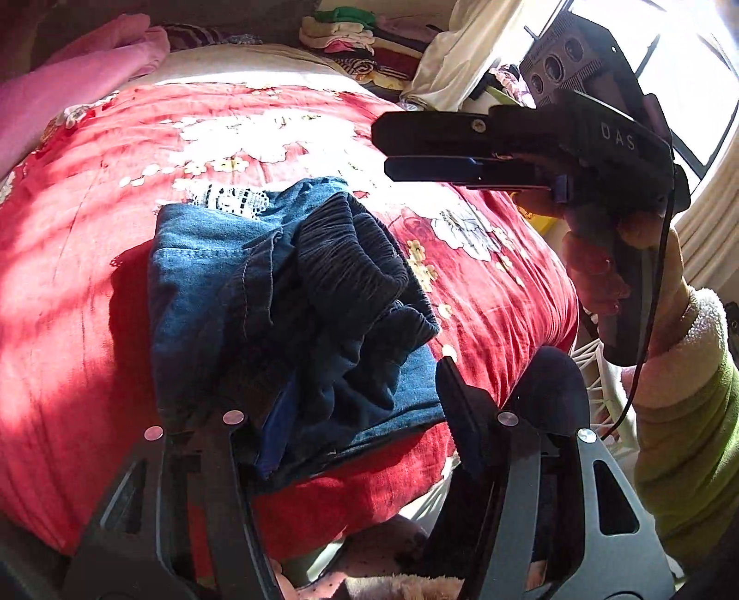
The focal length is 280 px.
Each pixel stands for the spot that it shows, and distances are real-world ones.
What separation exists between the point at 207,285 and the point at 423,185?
1.086 ft

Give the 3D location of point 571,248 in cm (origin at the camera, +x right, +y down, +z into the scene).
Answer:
(11.6, -2.7, 13.2)

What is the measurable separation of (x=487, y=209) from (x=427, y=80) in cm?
154.2

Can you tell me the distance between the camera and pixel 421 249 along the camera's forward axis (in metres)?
0.290

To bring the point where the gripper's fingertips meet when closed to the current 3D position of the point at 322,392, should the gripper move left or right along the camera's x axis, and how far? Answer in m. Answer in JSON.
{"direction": "left", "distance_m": 0.020}

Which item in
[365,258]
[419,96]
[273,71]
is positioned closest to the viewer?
[365,258]

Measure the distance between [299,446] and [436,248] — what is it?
247 millimetres

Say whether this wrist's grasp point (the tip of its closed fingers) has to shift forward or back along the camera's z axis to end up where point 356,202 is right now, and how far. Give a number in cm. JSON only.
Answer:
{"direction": "forward", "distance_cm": 3.1}

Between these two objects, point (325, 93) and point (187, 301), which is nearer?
point (187, 301)

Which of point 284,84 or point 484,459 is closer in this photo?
point 484,459

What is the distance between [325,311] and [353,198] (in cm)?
7.7

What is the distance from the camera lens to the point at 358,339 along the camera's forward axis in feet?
0.408

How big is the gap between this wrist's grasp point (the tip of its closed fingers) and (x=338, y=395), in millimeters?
23

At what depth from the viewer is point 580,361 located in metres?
0.528

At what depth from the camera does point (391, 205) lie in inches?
12.31

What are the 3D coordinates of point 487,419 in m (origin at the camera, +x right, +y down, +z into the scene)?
(0.039, 0.040, 0.080)

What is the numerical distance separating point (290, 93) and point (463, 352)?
0.603 m

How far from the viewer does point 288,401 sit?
10.2 cm

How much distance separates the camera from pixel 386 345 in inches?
5.88

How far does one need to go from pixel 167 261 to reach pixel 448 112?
15.9 cm

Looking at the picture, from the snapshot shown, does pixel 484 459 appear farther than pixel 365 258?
No

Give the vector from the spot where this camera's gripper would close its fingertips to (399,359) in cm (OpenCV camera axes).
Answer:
(1.7, 0.0, 2.1)

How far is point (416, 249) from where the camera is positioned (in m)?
0.287

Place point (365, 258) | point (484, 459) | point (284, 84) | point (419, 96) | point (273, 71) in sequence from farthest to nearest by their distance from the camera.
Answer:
point (419, 96)
point (273, 71)
point (284, 84)
point (365, 258)
point (484, 459)

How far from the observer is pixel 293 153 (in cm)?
32.3

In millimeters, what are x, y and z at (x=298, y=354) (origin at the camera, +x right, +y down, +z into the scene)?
(-30, 25, 117)

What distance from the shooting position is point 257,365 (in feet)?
0.368
